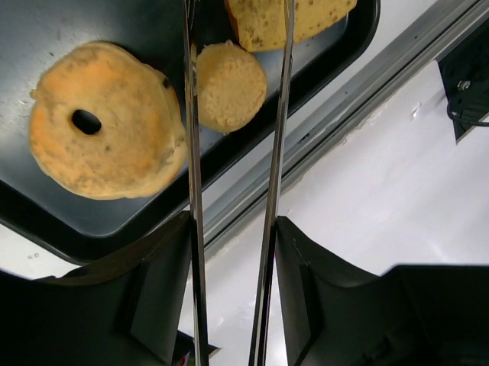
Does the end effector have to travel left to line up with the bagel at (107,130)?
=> yes
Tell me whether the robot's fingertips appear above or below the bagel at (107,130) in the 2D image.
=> The robot's fingertips appear below the bagel at (107,130) in the 2D image.
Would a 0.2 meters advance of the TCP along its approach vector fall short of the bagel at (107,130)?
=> no
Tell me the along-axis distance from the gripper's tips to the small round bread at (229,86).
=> 11.4 centimeters along the approach axis.
